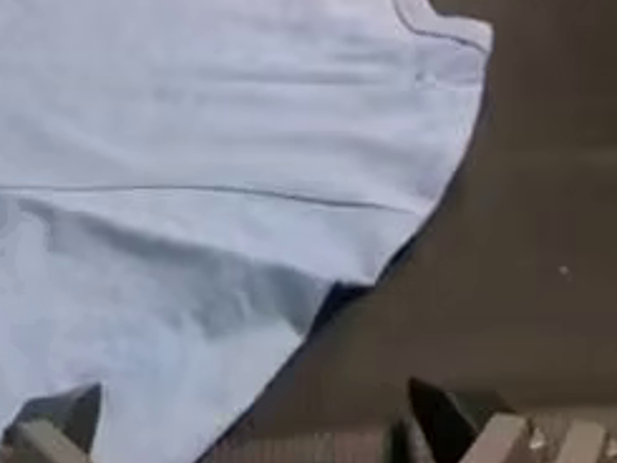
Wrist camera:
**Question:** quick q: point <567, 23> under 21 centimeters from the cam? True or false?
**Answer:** false

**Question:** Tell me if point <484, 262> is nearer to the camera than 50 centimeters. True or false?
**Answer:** true

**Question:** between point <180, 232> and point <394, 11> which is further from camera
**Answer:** point <394, 11>

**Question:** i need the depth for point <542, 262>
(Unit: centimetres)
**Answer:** about 28.6 centimeters

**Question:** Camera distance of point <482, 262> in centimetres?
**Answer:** about 28.3 centimeters

